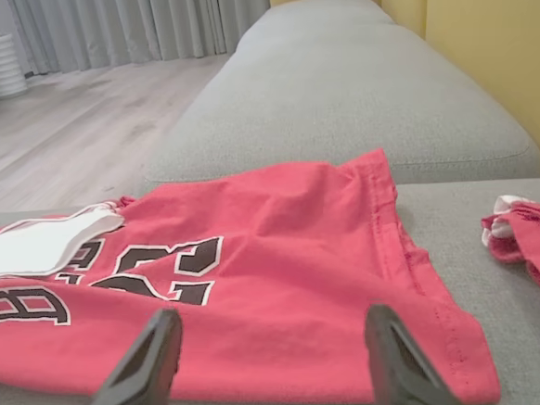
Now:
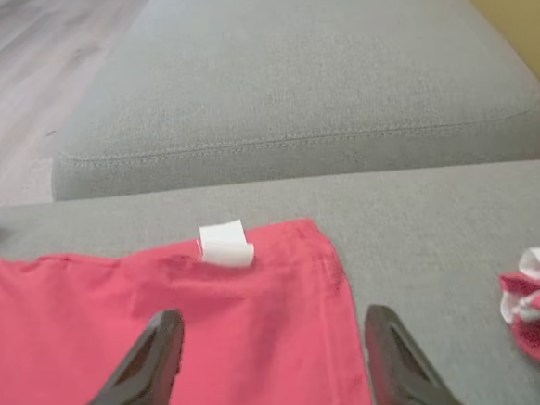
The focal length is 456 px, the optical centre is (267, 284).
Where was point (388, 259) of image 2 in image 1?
[405, 220]
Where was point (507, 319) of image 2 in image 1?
[486, 243]
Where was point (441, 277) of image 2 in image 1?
[442, 228]
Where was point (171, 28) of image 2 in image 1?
[233, 95]
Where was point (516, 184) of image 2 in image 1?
[502, 186]
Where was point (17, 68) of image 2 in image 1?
[81, 138]
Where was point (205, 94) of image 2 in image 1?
[262, 137]
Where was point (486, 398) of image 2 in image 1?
[471, 283]
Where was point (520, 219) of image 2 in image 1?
hidden
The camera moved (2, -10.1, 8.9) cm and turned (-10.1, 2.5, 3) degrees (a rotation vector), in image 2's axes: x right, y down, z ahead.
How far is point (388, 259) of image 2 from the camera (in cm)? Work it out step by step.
Match in image 1: (405, 220)
Lens distortion: small
Corrected for the turn = (405, 220) rotated by (10.1, -2.5, -3) degrees = (383, 129)
Parallax in y = 129 - 259 = -130 px
Pixels from centre = 129 - 284 = -155 px
Depth = (focal length * move down - pixels from centre * move ahead) / parallax = (456 * (-10.1) - (-155) * 8.9) / (-130) = (-4605.6 - (-1379.5)) / (-130) = -3226.1 / (-130) = 24.8 cm
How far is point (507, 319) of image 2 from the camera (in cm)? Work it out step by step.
Match in image 1: (486, 243)
Lens distortion: small
Corrected for the turn = (486, 243) rotated by (10.1, -2.5, -3) degrees = (464, 150)
Parallax in y = 150 - 319 = -169 px
Pixels from centre = 150 - 284 = -134 px
Depth = (focal length * move down - pixels from centre * move ahead) / parallax = (456 * (-10.1) - (-134) * 8.9) / (-169) = (-4605.6 - (-1192.6)) / (-169) = -3413 / (-169) = 20.2 cm
